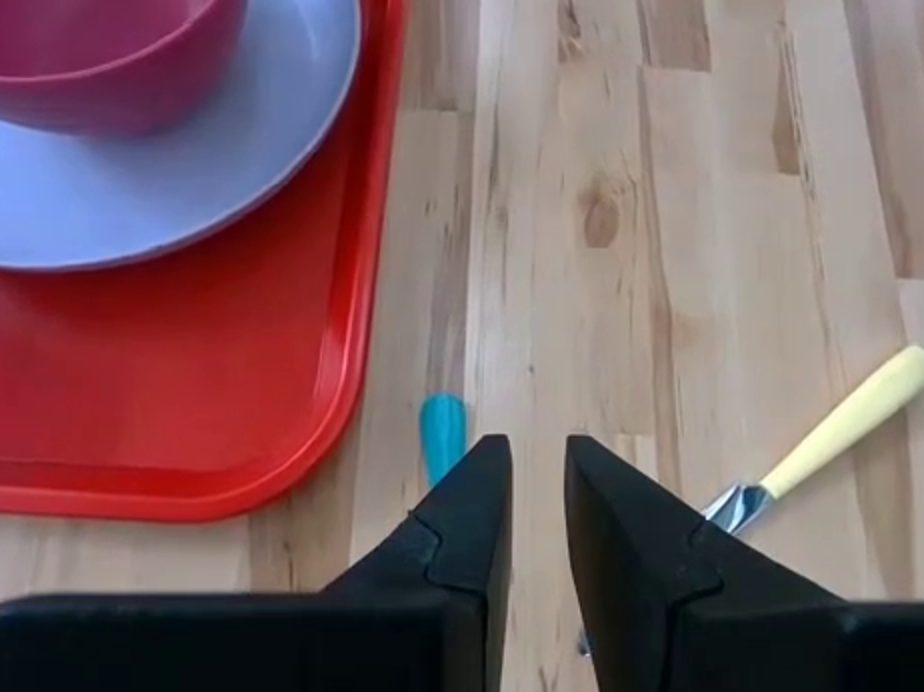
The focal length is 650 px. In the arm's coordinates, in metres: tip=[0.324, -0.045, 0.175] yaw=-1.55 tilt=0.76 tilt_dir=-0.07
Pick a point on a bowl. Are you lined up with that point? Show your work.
Bowl: at (115, 69)
Spot straight below the gripper: (477, 568)
Offset right in the image ≈ -0.139 m
Offset up in the image ≈ 0.160 m
Image right, in the arm's axes = (cos(yaw), sin(yaw)) = (cos(-1.55), sin(-1.55)) = (0.021, -1.000)
Image up, in the arm's axes = (-sin(yaw), cos(yaw)) = (1.000, 0.021)
Move = offset right × image right + offset up × image up = -0.139 × (0.021, -1.000) + 0.160 × (1.000, 0.021) = (0.157, 0.142) m
New position = tip + move = (0.324, -0.045) + (0.157, 0.142) = (0.481, 0.097) m
Length of the move = √(0.157² + 0.142²) = 0.212 m
Lined up (within 0.02 m)? 0.212 ≥ 0.02, so no
